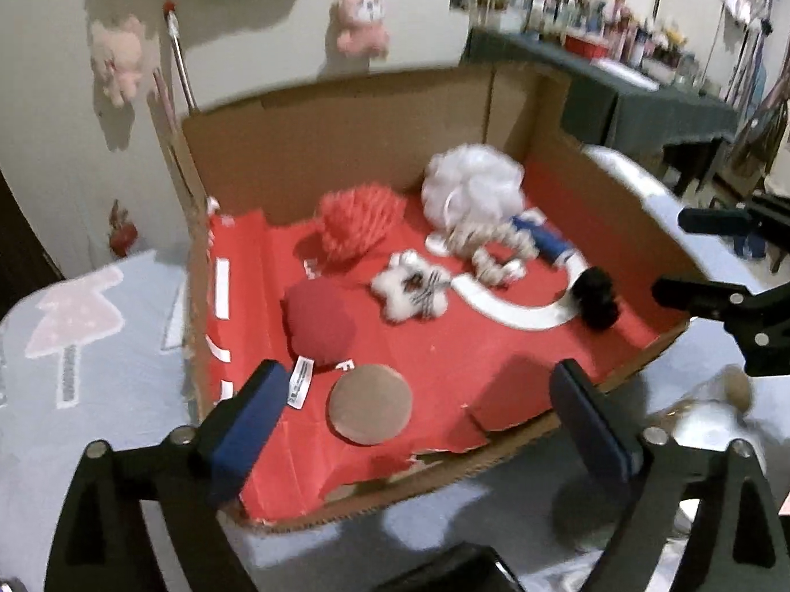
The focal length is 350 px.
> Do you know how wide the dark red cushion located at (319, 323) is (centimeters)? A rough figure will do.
About 5cm.
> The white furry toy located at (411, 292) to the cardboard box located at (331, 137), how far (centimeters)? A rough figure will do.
About 15cm.
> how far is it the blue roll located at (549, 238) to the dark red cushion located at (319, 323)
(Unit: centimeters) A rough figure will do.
About 21cm.
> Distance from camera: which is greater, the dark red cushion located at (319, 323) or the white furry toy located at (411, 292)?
The white furry toy.
